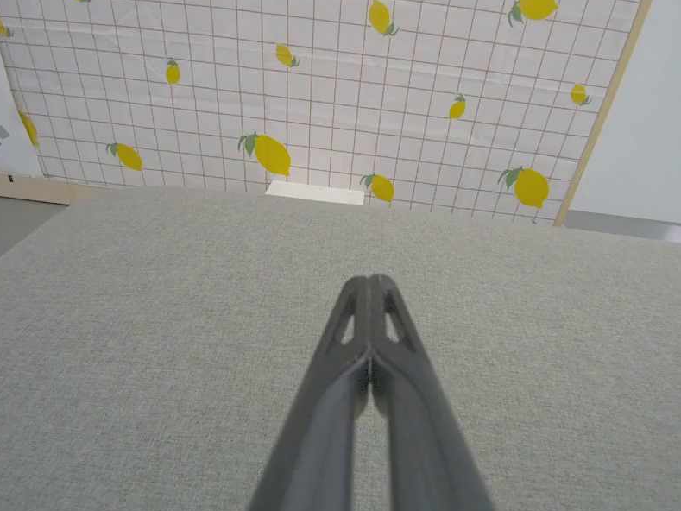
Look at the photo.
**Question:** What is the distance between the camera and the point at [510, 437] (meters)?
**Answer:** 0.230 m

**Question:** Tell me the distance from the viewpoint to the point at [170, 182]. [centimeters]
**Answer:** 104.8 cm

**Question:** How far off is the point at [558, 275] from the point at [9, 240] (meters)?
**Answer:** 1.154 m

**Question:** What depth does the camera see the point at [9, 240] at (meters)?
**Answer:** 0.987 m

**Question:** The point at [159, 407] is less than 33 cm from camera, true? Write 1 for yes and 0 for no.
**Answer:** 1

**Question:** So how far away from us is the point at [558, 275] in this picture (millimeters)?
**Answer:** 366 mm

